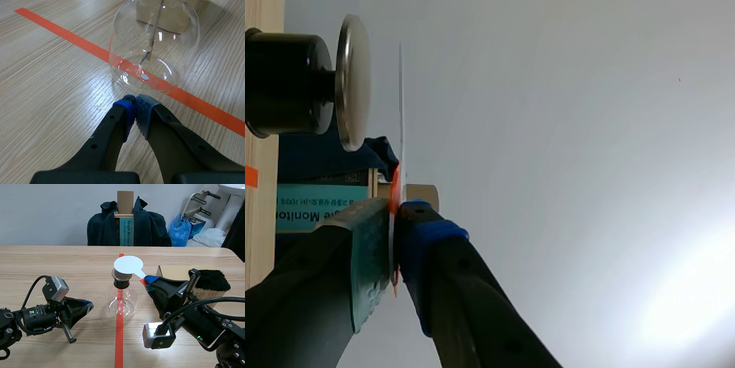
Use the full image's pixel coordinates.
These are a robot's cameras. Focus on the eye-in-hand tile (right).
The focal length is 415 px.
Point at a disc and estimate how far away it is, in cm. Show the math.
Location: (352, 82)
Endpoints: (353, 15), (353, 150)
Apparent span = 150 − 15 = 135 px
Real span ≈ 4.7 cm
Distance = focal length × real span / apparent span = 415 × 4.7 / 135 = 14.4 cm
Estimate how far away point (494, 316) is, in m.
0.074
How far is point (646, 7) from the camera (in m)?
0.878
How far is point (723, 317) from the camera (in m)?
1.505
